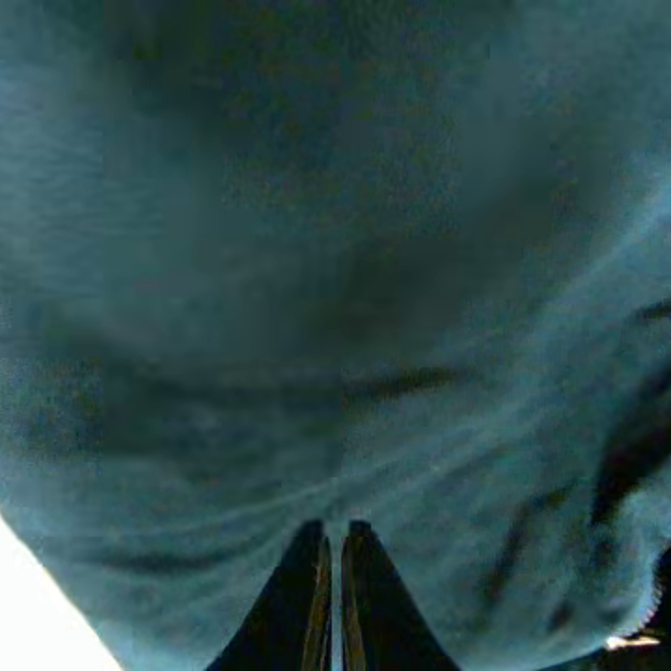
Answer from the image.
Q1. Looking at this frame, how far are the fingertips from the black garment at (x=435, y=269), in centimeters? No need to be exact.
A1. 6 centimeters.

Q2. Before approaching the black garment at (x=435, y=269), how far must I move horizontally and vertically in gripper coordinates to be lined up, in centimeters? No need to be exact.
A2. 2 centimeters to the right, 3 centimeters up.

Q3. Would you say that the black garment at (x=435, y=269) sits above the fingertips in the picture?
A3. Yes.

